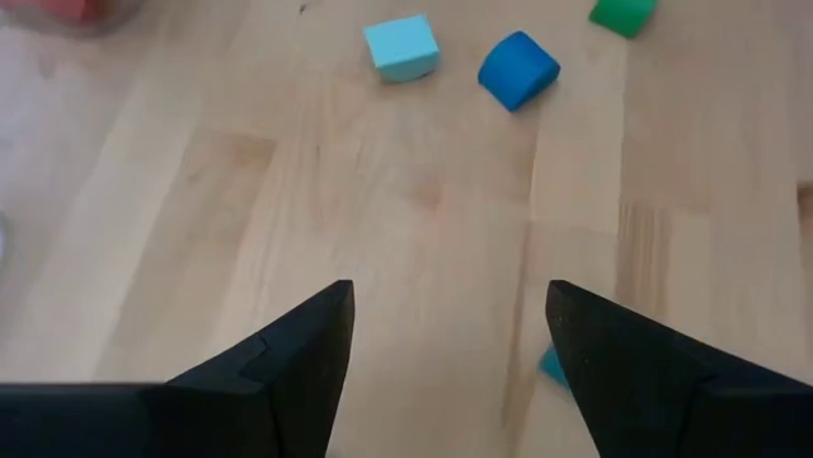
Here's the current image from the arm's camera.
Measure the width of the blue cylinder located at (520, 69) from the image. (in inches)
The blue cylinder located at (520, 69) is roughly 1.4 in across.
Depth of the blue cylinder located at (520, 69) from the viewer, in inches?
Measured from the camera, the blue cylinder located at (520, 69) is 8.6 in away.
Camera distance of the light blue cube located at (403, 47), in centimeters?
From the viewpoint of this photo, the light blue cube located at (403, 47) is 22.5 cm away.
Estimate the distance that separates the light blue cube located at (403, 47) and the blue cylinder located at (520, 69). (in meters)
Taking depth into account, the light blue cube located at (403, 47) and the blue cylinder located at (520, 69) are 0.064 m apart.
